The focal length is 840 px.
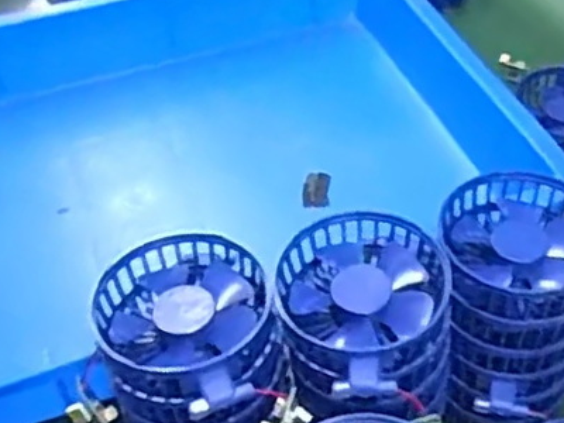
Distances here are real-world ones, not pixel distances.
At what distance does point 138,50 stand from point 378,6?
8.95 inches

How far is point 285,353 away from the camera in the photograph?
1.384ft

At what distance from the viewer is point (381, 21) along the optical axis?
2.595 feet

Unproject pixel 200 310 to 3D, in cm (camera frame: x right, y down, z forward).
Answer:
(-4.1, 5.1, 43.2)

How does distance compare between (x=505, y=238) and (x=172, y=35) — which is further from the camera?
(x=172, y=35)

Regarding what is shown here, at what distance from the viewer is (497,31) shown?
827 millimetres

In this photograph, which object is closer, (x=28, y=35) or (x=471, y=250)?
(x=471, y=250)

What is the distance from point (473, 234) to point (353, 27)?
398 millimetres

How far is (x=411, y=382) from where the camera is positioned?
0.43 meters

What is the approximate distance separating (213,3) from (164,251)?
1.305 feet

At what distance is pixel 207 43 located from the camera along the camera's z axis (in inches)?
31.41

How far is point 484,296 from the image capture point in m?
0.44

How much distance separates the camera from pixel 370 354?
0.40 meters

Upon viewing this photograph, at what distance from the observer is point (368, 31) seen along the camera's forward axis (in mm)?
799

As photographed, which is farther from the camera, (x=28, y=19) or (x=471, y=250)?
(x=28, y=19)

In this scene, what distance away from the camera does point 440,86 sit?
0.74 m

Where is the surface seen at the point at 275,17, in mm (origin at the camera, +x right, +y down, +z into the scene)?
(-6, -186, 806)

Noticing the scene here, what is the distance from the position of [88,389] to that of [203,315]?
9.5 cm

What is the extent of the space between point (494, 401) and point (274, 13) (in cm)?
47.0

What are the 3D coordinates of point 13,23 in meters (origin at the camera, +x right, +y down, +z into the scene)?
(-0.225, -0.158, 0.724)
